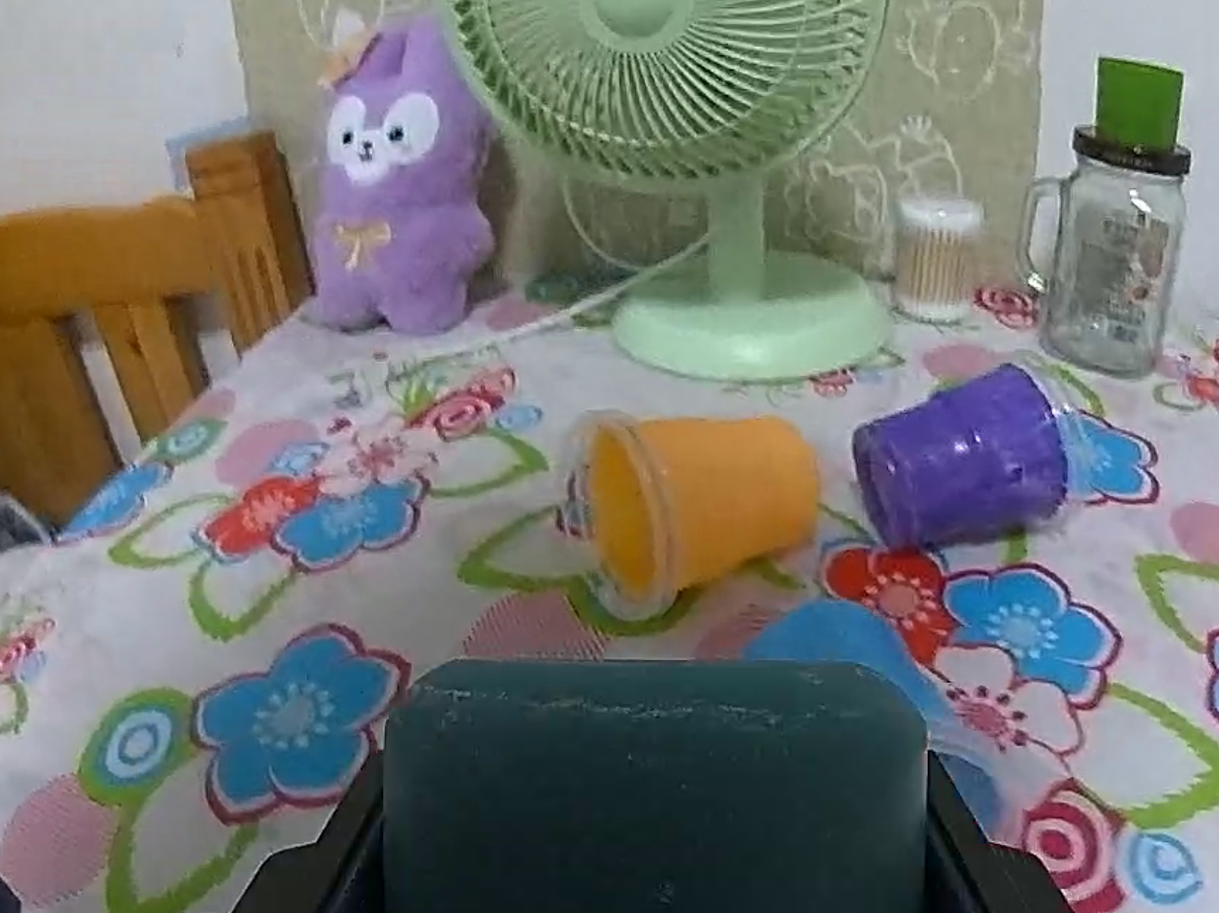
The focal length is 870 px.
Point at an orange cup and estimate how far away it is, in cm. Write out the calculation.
Position in the image: (696, 496)
Endpoints: (692, 418), (693, 594)
Size in pixels = sqrt((693 - 692)^2 + (594 - 418)^2) = 176 px
Actual size: about 6.3 cm
Depth = focal length * actual size / size in pixels = 870 * 6.3 / 176 = 31.1 cm
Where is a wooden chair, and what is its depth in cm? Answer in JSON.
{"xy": [95, 313], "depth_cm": 66.8}
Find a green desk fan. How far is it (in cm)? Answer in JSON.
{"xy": [675, 72], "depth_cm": 35.0}
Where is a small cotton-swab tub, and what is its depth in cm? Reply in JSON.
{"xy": [936, 256], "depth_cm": 50.7}
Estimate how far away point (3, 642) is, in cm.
33.1
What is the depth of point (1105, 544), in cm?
34.1
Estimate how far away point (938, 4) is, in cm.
47.7
